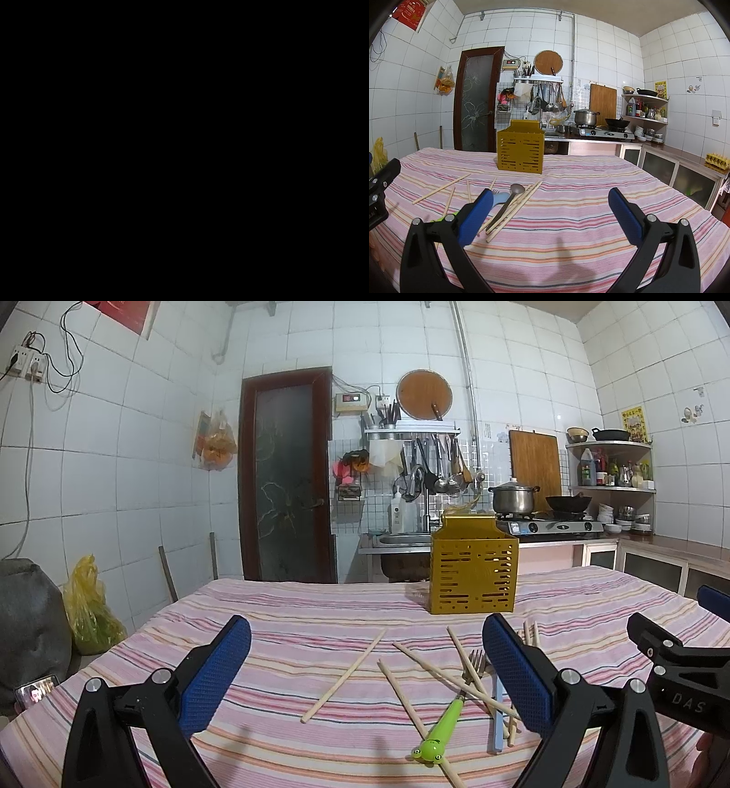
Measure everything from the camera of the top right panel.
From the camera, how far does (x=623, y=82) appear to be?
175.3cm

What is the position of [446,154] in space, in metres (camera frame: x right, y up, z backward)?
(-0.465, -0.030, -0.500)

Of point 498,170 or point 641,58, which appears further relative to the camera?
point 641,58

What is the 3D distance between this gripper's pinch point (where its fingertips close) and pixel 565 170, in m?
0.35

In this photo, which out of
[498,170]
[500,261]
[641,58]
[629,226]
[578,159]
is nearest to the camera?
[629,226]

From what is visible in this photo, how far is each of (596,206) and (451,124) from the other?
200.6 centimetres

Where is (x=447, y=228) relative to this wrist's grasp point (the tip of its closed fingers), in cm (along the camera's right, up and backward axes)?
(-5.5, -0.6, 8.0)

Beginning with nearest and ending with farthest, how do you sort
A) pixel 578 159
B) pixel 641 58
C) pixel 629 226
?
pixel 629 226
pixel 578 159
pixel 641 58

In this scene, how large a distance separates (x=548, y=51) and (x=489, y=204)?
6.294ft

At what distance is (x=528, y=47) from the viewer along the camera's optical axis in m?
1.47

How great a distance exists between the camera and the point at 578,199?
30.2cm

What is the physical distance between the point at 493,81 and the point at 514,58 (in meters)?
0.40

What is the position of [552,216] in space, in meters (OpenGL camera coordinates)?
(0.004, -0.130, -0.240)

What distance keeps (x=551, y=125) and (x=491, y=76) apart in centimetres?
102.3

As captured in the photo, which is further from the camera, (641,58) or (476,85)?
(641,58)

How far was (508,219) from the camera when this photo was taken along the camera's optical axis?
0.707ft

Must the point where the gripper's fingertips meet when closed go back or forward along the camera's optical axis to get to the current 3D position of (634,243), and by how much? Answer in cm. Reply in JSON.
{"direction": "back", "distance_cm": 7.5}

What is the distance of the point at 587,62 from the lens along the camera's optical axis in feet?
5.32

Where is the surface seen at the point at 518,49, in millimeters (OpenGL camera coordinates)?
(-418, 1290, -1458)

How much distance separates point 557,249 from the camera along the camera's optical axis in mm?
162

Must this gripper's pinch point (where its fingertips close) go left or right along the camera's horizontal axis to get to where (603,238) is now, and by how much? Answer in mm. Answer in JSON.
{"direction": "right", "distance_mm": 85}

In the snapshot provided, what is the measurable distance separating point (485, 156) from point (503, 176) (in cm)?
21.2

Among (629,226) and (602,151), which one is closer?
(629,226)

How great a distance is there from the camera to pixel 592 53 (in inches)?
62.72

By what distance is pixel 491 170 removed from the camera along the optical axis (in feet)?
1.40

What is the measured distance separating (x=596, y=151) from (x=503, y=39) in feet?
6.15

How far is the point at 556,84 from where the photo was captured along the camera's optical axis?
159.8cm
